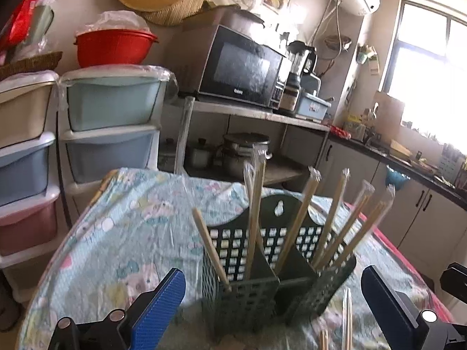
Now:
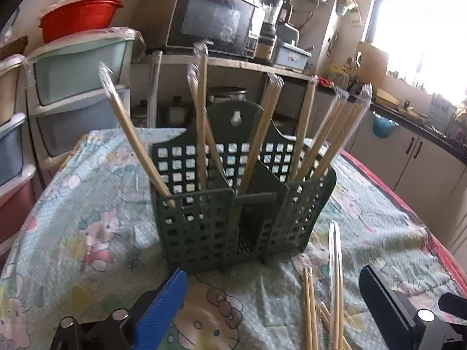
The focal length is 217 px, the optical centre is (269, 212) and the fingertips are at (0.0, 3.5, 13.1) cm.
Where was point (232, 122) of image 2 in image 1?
[275, 212]
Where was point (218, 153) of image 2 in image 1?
[261, 237]
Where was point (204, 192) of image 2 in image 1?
[255, 281]
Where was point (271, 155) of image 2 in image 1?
[303, 237]
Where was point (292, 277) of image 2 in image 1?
[311, 338]
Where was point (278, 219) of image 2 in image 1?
[306, 295]
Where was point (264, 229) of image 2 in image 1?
[293, 302]
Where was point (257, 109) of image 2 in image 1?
[297, 200]
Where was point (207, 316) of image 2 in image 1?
out of view
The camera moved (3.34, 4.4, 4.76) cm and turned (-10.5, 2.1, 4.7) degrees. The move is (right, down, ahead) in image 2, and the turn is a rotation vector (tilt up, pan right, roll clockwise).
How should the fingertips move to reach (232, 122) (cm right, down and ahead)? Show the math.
In image 1: (275, 212)
Lens distortion: too large to triangulate
Depth by eye ≈ 20.4 cm
Right of the camera ≈ -3.8 cm
Down from the camera ≈ -9.1 cm
Offset = (right, down, depth) − fingertips = (-3.8, -9.1, 20.4) − (0.0, 3.5, 13.1) = (-3.8, -12.6, 7.3) cm
Between the fingers? no
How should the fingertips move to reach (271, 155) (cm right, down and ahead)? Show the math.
In image 1: (303, 237)
Lens distortion: small
With the camera's turn undone = (303, 237) rotated by (10.5, -2.1, -4.7) degrees = (295, 195)
Disparity in y = 195 − 155 = 40 px
Pixels from centre = 195 − 212 = -17 px
Depth = (focal length × move down − pixels from centre × move ahead) ÷ disparity = (217 × 4.4 − (-17) × 4.76) ÷ 40 = (954.8 − (-80.92)) ÷ 40 = 1035.72 ÷ 40 = 25.9 cm
Right of the camera ≈ 0.3 cm
Down from the camera ≈ -7.0 cm
Offset = (right, down, depth) − fingertips = (0.3, -7.0, 25.9) − (0.0, 3.5, 13.1) = (0.3, -10.5, 12.8) cm
Between the fingers? no
